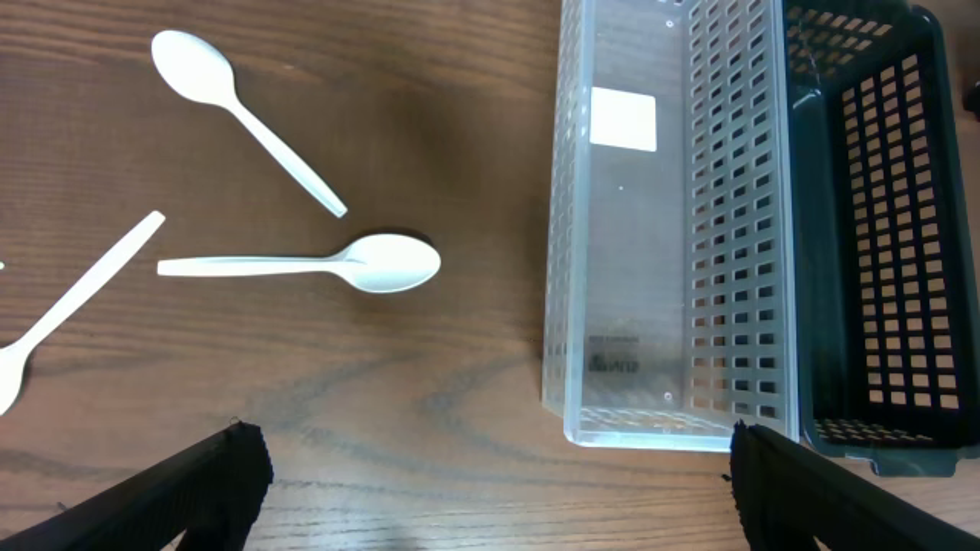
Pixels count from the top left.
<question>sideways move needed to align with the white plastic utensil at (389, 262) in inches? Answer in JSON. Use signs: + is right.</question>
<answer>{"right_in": -2.6}</answer>
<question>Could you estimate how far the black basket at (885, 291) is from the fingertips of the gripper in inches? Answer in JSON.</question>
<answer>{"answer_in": 14.8}</answer>
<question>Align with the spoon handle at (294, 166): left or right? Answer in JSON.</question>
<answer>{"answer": "left"}</answer>
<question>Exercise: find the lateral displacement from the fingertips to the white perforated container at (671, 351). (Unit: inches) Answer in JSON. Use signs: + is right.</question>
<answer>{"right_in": 4.9}</answer>
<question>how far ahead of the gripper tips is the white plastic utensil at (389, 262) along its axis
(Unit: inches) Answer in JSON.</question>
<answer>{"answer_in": 8.5}</answer>
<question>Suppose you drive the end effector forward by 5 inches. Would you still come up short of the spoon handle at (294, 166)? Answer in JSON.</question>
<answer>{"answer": true}</answer>
